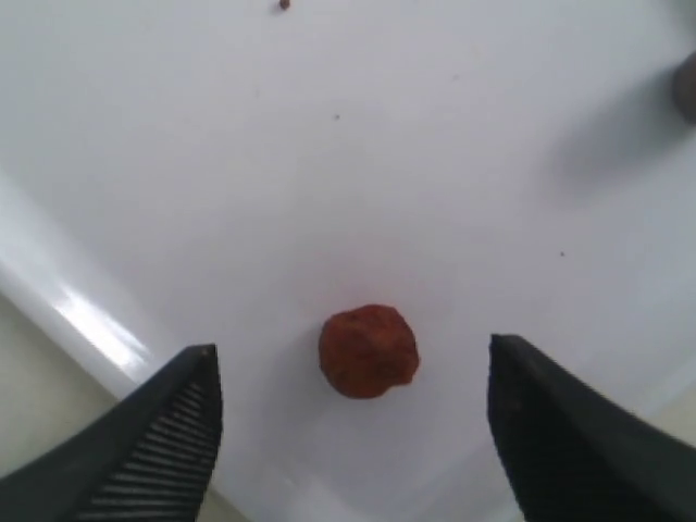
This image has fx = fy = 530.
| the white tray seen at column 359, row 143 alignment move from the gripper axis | 0.2 centimeters right, 4.6 centimeters up |
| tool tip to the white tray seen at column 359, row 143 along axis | 3.6 centimeters |
